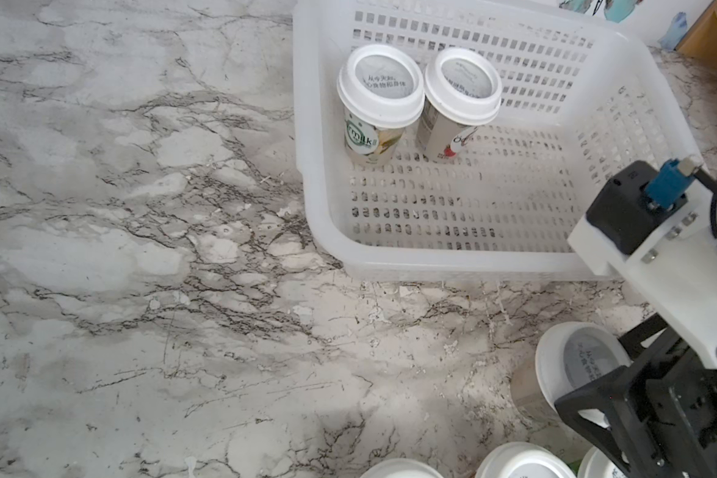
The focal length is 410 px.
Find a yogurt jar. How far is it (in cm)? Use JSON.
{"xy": [379, 79], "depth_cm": 33.8}
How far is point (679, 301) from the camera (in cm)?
18.6
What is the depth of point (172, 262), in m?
0.313
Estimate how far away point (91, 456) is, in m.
0.254
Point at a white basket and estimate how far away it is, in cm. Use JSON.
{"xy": [477, 217], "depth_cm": 40.5}
